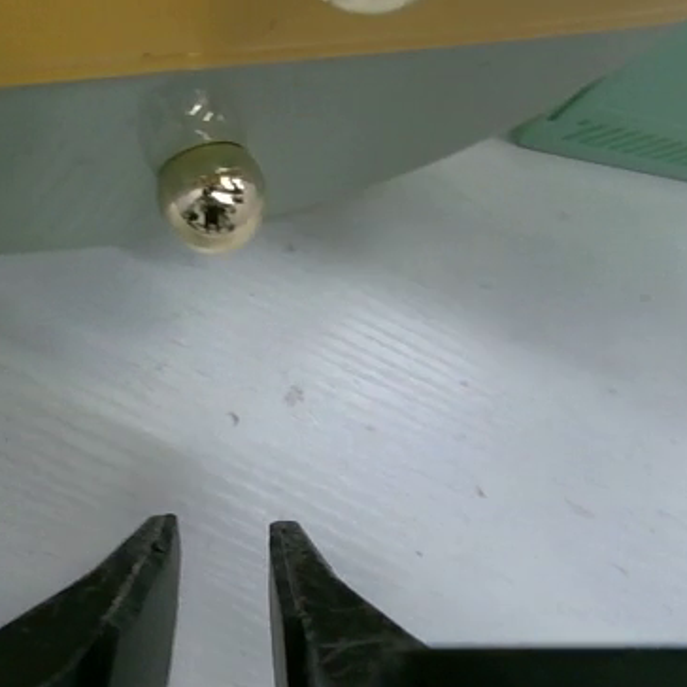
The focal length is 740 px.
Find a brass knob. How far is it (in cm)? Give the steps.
Pixel: (210, 189)
Edges: (211, 144), (211, 251)
Size in pixels = 251 - 144 = 107 px
True size ≈ 2.1 cm
Distance from the camera = focal length * true size / size in pixels = 740 * 2.1 / 107 = 14.5 cm
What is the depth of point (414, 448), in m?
0.225
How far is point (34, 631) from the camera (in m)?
0.088
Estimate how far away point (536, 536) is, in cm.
23.3
